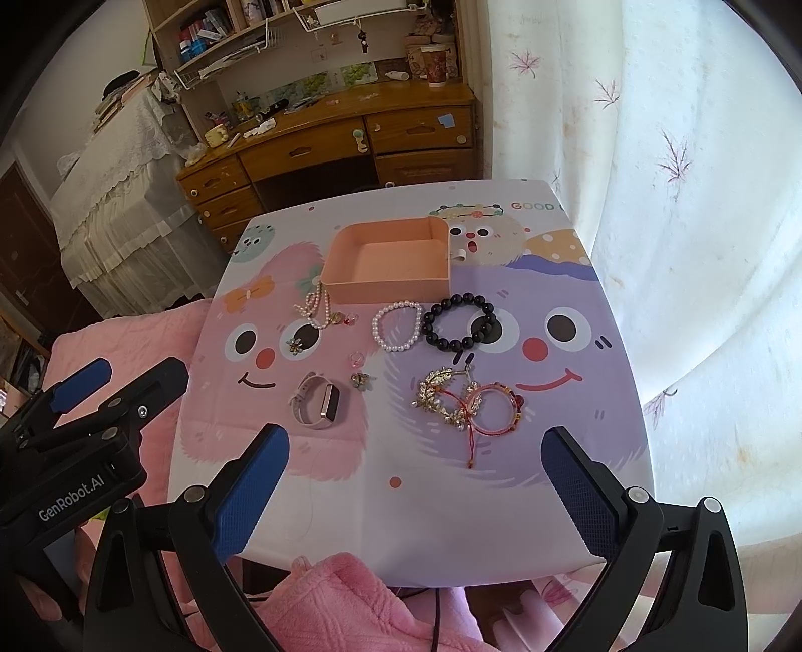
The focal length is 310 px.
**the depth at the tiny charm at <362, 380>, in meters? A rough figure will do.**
About 0.38 meters from the camera.

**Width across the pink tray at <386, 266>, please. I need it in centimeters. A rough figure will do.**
It's about 19 centimeters across.

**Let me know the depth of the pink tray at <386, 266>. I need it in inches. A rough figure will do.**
About 19 inches.

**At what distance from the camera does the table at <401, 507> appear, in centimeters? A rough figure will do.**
Its depth is about 30 centimeters.

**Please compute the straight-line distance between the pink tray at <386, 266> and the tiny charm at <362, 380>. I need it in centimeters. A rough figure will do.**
19 centimeters

